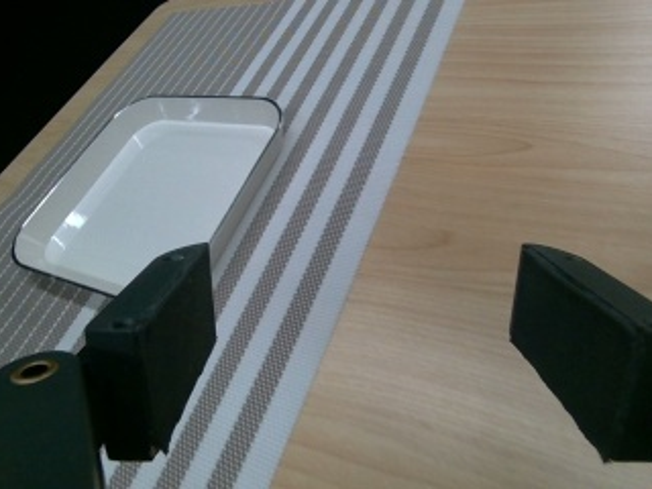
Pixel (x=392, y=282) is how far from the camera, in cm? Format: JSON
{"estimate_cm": 20.0}
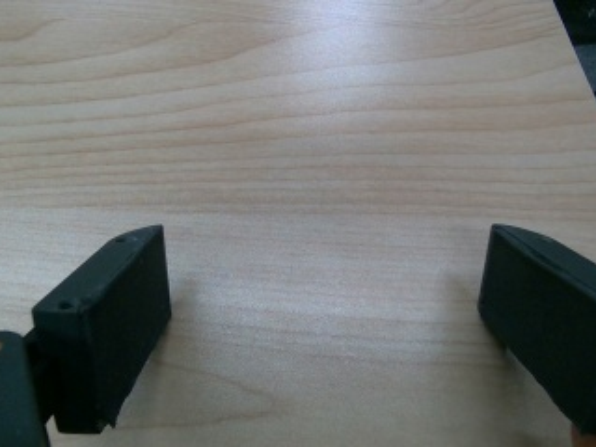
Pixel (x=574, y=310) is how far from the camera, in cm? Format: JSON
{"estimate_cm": 6.5}
